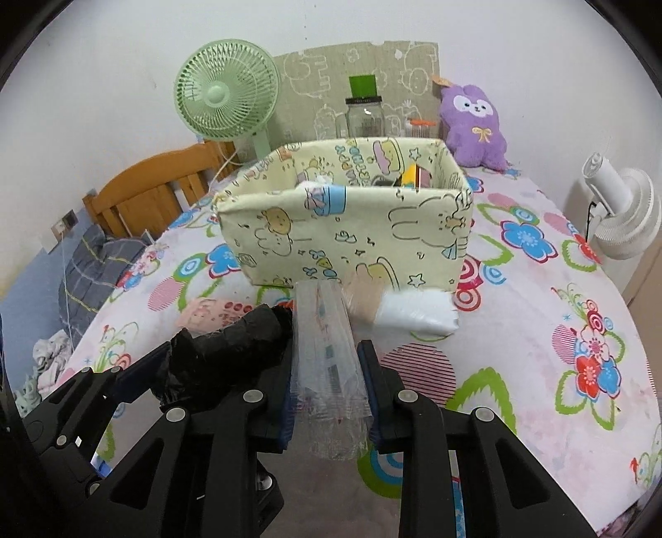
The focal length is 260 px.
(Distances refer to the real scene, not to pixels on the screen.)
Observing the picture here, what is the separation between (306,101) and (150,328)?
0.590 metres

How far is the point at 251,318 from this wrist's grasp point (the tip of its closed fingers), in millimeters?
45

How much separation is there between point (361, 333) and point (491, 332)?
0.105 m

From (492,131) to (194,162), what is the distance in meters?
0.777

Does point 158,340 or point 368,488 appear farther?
point 158,340

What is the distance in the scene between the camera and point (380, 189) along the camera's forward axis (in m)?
0.146

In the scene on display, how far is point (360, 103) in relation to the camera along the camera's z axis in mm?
382

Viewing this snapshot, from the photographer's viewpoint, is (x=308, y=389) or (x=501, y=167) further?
(x=501, y=167)

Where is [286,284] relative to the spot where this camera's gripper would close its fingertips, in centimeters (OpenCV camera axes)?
(-4.0, -3.6, 10.3)

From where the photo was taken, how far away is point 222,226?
19.3 centimetres

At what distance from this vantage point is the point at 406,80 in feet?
1.417

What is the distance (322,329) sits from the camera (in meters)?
0.113

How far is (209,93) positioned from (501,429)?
53.0 cm

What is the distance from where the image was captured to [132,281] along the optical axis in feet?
1.021

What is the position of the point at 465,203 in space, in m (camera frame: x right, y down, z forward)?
(0.084, -0.049, 0.135)

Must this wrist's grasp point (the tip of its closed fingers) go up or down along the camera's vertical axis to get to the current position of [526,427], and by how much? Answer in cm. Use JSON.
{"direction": "down", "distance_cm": 5.8}

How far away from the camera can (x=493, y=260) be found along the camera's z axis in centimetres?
22.2

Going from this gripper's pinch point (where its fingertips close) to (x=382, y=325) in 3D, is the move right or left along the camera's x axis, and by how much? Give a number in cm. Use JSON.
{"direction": "right", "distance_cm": 3.7}

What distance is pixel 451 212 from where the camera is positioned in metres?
0.142

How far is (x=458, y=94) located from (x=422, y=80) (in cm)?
9.7

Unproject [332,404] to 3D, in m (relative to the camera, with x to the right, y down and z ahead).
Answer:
(0.001, 0.041, 0.079)

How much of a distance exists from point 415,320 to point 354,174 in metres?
0.193

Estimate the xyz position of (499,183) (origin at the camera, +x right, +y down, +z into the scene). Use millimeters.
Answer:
(300, -176, 352)

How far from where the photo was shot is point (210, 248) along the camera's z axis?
324mm

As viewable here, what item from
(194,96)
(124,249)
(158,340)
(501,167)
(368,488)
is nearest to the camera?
(368,488)

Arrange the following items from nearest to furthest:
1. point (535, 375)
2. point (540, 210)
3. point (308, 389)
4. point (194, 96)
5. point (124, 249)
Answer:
1. point (308, 389)
2. point (535, 375)
3. point (540, 210)
4. point (194, 96)
5. point (124, 249)

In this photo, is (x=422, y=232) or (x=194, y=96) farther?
(x=194, y=96)
